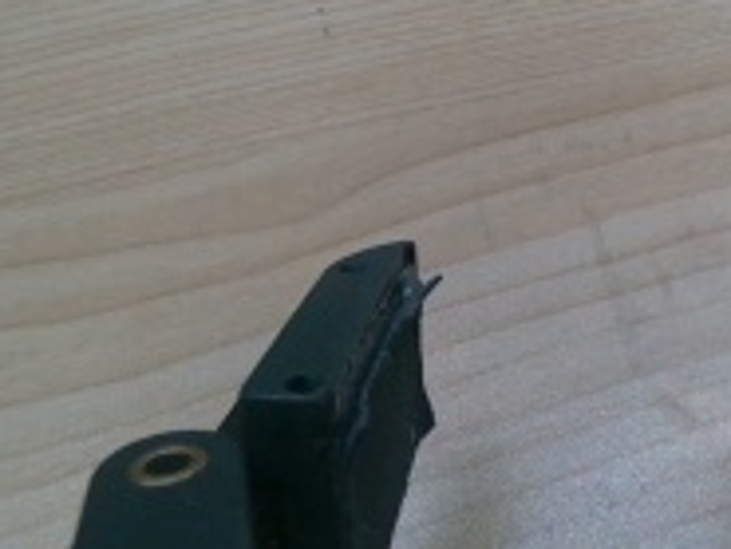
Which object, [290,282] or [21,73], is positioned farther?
[21,73]

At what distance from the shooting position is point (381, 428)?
0.087 metres

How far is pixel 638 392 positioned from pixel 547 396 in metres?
0.015

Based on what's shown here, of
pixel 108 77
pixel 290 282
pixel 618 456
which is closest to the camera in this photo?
pixel 618 456

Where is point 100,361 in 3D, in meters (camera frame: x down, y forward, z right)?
(0.015, 0.160, -0.044)

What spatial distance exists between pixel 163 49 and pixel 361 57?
1.70 inches

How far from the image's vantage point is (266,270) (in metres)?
0.161

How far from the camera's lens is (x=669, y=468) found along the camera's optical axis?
0.127m

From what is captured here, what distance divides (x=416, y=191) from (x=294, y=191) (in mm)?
23

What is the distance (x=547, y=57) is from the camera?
170mm

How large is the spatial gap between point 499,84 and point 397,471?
0.326 ft

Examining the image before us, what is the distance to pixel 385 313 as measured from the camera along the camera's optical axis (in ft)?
0.301

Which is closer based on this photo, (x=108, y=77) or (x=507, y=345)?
(x=507, y=345)

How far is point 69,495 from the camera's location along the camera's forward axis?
5.90 inches

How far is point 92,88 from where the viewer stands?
192mm

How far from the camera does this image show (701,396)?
0.430 ft

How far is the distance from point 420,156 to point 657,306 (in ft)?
0.178

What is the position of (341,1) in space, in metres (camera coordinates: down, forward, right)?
(-0.059, 0.189, -0.004)

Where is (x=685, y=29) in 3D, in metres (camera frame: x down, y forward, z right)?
(-0.050, 0.166, 0.065)

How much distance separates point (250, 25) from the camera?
0.627 feet

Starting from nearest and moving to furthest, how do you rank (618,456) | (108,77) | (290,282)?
(618,456) < (290,282) < (108,77)

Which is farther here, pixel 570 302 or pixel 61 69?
pixel 61 69

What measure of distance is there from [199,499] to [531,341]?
0.275 feet
